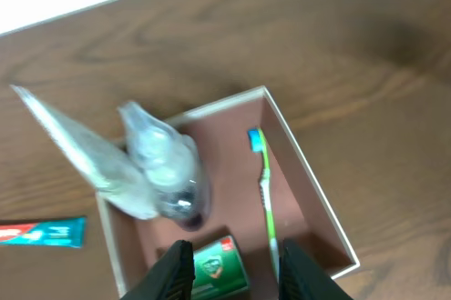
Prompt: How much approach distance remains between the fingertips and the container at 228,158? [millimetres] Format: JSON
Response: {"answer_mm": 262}

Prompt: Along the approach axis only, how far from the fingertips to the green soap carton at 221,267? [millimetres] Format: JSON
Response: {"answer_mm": 144}

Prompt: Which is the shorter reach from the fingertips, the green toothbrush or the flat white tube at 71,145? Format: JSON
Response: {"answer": "flat white tube"}

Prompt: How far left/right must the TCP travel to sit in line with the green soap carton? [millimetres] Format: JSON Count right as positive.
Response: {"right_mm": -6}

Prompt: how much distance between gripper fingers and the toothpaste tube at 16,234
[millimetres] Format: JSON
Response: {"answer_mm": 345}

